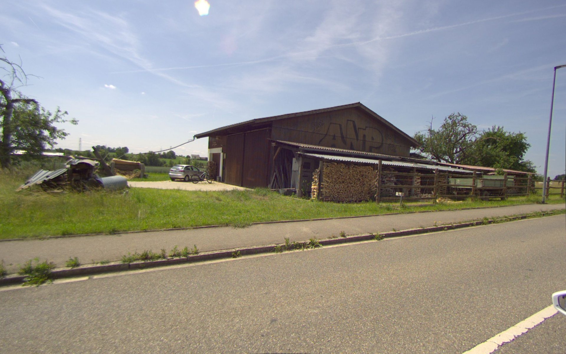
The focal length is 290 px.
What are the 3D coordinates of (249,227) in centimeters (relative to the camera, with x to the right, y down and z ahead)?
(-82, 107, 666)

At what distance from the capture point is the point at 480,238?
24.1ft

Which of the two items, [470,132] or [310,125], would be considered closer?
[310,125]

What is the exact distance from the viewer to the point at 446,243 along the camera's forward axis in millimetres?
6640

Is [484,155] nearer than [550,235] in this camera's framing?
No

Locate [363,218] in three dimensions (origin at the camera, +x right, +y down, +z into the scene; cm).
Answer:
(235, 113, 875)

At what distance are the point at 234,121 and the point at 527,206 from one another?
57.7 ft

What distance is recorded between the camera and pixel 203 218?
23.7 ft

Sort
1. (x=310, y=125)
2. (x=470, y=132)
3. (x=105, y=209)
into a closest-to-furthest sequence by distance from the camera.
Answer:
1. (x=105, y=209)
2. (x=310, y=125)
3. (x=470, y=132)

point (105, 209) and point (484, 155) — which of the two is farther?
point (484, 155)

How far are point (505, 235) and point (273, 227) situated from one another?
6.35 meters

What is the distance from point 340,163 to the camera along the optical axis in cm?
1503

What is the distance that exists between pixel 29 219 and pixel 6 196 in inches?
87.0

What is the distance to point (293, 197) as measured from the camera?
14.2 meters

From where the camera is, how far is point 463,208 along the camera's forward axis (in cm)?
1235

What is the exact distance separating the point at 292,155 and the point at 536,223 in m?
11.9

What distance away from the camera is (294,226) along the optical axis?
725 cm

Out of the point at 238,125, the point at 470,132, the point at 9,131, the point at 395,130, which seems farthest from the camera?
the point at 470,132

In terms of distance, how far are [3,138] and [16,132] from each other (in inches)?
47.4

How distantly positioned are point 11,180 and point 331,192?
12.4 meters

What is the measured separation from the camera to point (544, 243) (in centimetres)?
696

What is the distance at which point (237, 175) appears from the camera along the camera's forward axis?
23380mm

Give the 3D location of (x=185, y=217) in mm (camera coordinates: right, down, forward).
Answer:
(-2534, 935, 7379)
